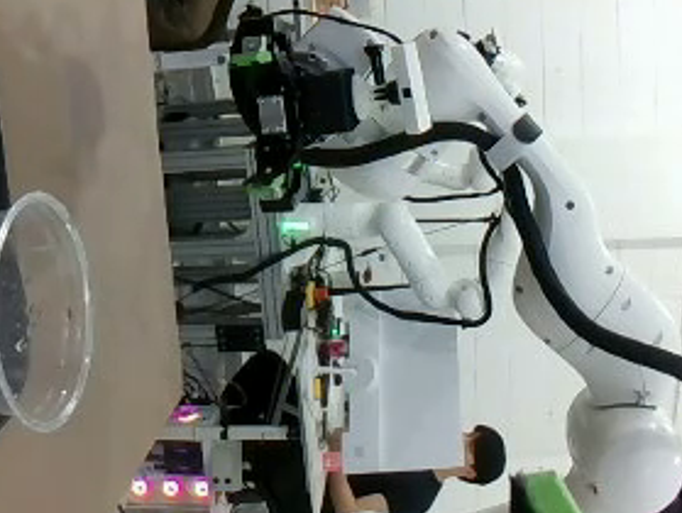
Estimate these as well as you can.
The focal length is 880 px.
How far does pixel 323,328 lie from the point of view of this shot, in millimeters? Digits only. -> 2954
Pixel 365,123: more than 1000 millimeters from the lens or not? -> No.
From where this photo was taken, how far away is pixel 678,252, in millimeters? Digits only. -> 3569
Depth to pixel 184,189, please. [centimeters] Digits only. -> 289.3
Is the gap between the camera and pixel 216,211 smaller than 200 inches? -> Yes.
